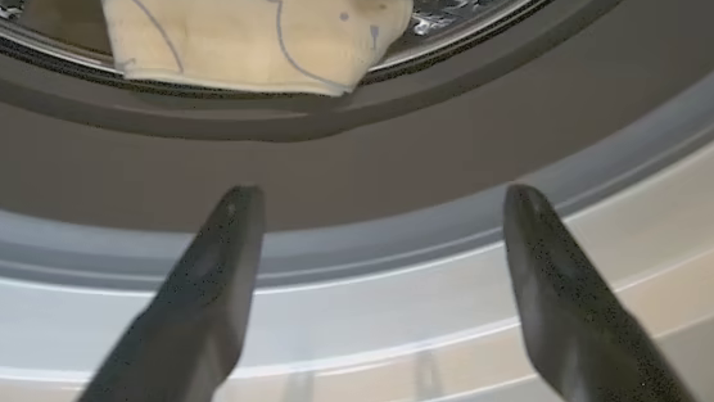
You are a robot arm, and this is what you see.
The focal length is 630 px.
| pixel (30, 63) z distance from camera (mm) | 205 |
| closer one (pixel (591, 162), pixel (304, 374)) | pixel (591, 162) |
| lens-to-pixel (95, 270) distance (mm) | 194 |
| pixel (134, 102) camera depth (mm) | 215 |
